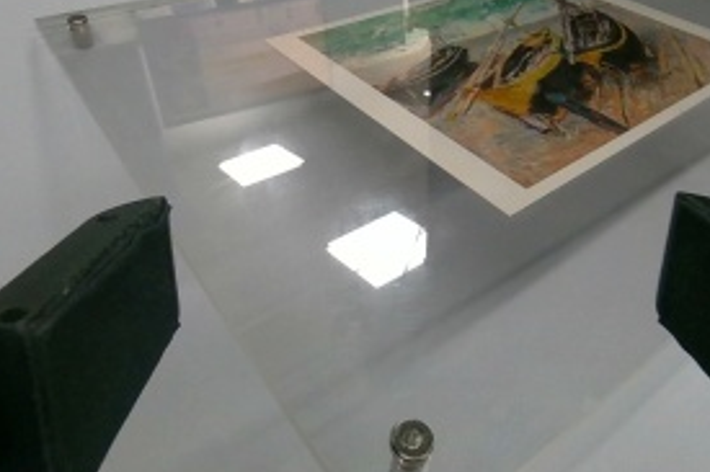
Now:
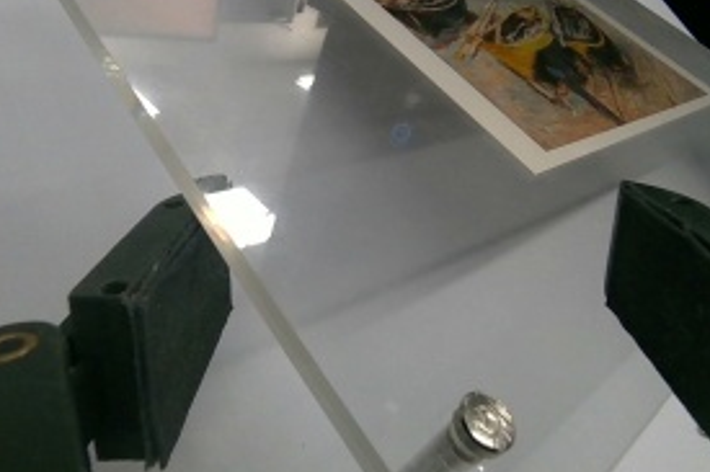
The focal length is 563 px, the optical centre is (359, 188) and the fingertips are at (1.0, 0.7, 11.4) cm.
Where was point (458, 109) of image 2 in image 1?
[441, 171]
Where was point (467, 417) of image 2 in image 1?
[398, 442]
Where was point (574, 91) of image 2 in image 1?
[573, 112]
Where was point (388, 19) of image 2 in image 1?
[384, 102]
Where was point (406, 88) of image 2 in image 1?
[396, 164]
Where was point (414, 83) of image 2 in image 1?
[403, 158]
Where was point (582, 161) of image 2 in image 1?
[567, 187]
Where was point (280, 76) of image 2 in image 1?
[288, 183]
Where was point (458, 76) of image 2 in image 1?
[446, 138]
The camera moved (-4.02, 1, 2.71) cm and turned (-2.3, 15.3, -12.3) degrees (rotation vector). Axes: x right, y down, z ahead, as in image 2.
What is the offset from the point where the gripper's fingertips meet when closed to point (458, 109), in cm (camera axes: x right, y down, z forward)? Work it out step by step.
Match in image 1: (441, 171)
Lens distortion: small
With the camera's turn undone = (441, 171) rotated by (2.3, -15.3, 12.3) degrees = (295, 150)
Disparity in x = 295 − 458 = -163 px
Pixels from centre = 295 − 359 = -64 px
Depth = (focal length × move right − pixels from centre × move ahead) / disparity = (563 × (-4.02) − (-64) × 2.71) / (-163) = (-2263.26 − (-173.44)) / (-163) = -2089.82 / (-163) = 12.8 cm
Right of the camera = (x − centre x) × depth / focal length = (458 − 359) × 12.8 / 563 = 2.3 cm
Down from the camera = (y − centre y) × depth / focal length = (109 − 188) × 12.8 / 563 = -1.8 cm
From the fingertips = (right, down, depth) − fingertips = (2.3, -1.8, 12.8) − (1.0, 0.7, 11.4) = (1.3, -2.5, 1.4) cm
If I closed now, would that point be between the fingertips? no
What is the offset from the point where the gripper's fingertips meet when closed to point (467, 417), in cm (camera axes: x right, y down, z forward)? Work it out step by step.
Match in image 1: (398, 442)
Lens distortion: small
With the camera's turn undone = (398, 442) rotated by (2.3, -15.3, 12.3) degrees = (194, 409)
Disparity in x = 194 − 467 = -273 px
Pixels from centre = 194 − 359 = -165 px
Depth = (focal length × move right − pixels from centre × move ahead) / disparity = (563 × (-4.02) − (-165) × 2.71) / (-273) = (-2263.26 − (-447.15)) / (-273) = -1816.11 / (-273) = 6.7 cm
Right of the camera = (x − centre x) × depth / focal length = (467 − 359) × 6.7 / 563 = 1.3 cm
Down from the camera = (y − centre y) × depth / focal length = (417 − 188) × 6.7 / 563 = 2.7 cm
From the fingertips = (right, down, depth) − fingertips = (1.3, 2.7, 6.7) − (1.0, 0.7, 11.4) = (0.3, 2.0, -4.7) cm
If I closed now, would that point be between the fingertips? no
